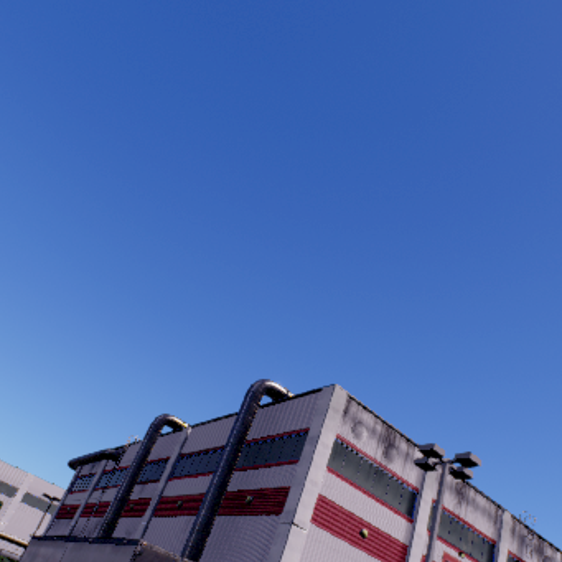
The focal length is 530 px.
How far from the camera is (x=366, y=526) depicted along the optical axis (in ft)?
81.2

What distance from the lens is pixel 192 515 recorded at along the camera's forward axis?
29.9 metres

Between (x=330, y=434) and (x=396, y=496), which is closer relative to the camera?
(x=330, y=434)

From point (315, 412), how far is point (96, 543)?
40.9ft

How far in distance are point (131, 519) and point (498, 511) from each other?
25.9 m

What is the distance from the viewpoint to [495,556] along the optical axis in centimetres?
2998

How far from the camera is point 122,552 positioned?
15.1 meters

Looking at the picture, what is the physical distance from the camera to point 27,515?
235 ft

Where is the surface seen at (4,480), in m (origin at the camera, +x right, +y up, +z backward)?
(-39.37, -29.37, -71.86)

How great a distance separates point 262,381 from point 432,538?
52.1 feet

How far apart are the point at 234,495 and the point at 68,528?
27744 millimetres

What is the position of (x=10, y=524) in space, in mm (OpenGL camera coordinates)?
(-38128, -35275, -69968)

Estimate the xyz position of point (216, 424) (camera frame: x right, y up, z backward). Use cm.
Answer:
(-442, -1043, -3524)

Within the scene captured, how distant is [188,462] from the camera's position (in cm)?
3522

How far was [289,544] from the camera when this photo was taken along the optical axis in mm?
21532

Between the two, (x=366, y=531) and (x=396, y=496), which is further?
(x=396, y=496)

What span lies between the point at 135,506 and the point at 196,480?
27.5 ft

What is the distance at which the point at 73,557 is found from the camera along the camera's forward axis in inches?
728

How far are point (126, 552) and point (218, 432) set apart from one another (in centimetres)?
1951

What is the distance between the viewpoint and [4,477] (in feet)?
236
